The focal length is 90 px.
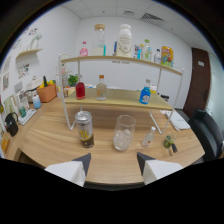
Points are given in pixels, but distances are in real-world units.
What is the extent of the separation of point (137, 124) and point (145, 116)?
12.0 cm

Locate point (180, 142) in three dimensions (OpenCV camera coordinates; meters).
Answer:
(0.379, 0.166, 0.348)

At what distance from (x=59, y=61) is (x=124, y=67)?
1.910 meters

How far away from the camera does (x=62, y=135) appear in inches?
14.24

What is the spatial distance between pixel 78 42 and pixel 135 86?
1865 mm

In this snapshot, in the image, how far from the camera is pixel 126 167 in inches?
10.28

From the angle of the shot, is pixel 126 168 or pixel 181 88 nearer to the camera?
pixel 126 168

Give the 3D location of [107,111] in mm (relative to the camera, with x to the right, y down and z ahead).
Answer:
(-30, -7, 580)

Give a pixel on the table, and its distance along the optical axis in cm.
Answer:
[55,135], 35.3 cm

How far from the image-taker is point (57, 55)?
1.004m

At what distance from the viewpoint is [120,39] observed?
0.211 metres

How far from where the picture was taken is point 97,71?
6.259 feet

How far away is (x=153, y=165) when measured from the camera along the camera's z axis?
7.8 cm

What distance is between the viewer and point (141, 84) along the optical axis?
205.6 centimetres

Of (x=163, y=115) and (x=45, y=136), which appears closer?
(x=45, y=136)

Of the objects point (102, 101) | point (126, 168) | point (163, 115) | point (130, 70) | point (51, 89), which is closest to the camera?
point (126, 168)

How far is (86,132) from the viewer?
27.8 centimetres

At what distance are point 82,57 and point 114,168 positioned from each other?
0.388 m
